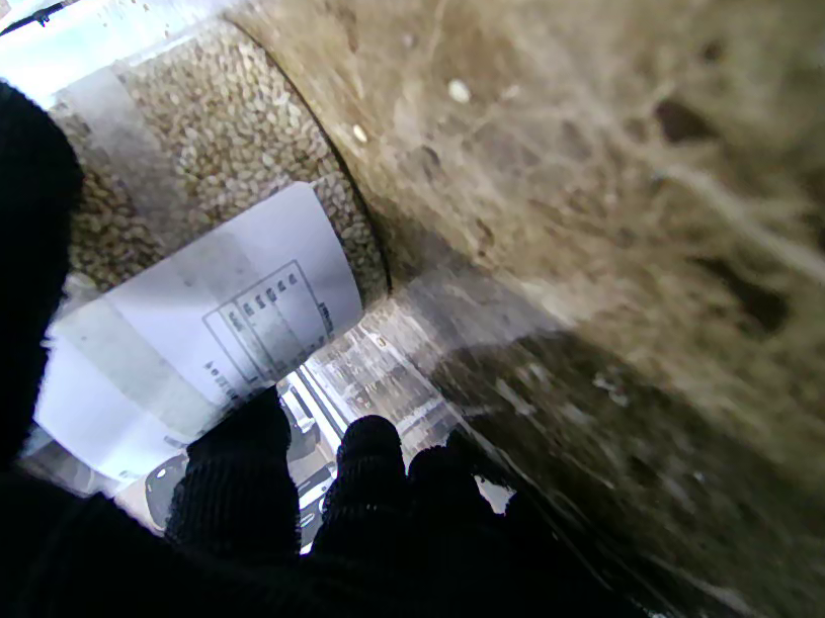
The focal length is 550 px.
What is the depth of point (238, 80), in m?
0.099
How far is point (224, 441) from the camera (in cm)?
11.6
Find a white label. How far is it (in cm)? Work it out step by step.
Pixel: (197, 333)
Edge pixels: (46, 429), (345, 256)
Apparent size = √((345 - 46)² + (429 - 256)²) = 345 px
Physical size ≈ 5.9 cm
Distance = focal length × physical size / apparent size = 550 × 5.9 / 345 = 9.4 cm
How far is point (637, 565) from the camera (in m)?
0.094
